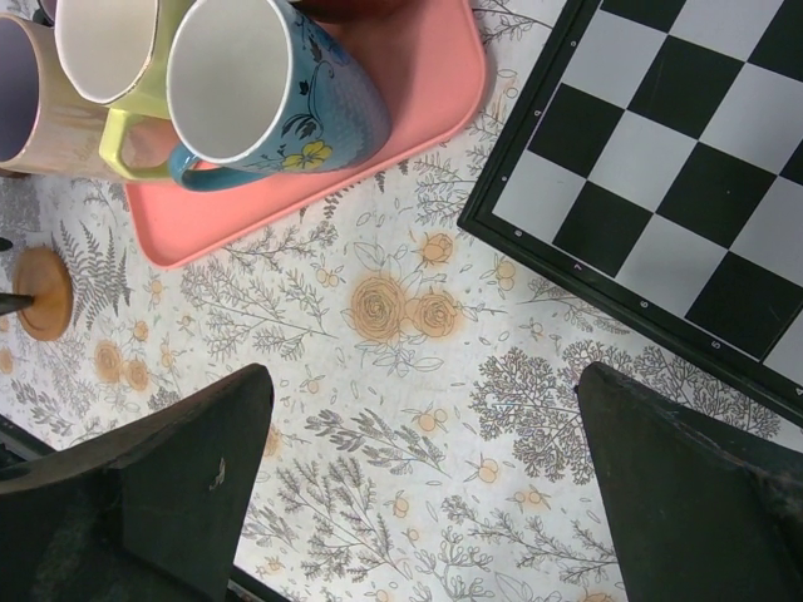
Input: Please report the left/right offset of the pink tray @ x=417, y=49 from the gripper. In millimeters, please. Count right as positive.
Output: -6
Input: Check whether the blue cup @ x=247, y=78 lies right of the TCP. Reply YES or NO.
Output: NO.
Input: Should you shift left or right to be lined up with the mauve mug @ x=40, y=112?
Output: left
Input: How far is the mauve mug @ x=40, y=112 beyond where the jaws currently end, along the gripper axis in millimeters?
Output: 191
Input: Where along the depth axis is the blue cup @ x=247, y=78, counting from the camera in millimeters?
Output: 281
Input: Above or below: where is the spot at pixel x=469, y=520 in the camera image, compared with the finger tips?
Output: Below.
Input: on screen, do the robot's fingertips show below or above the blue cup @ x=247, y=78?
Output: Below.
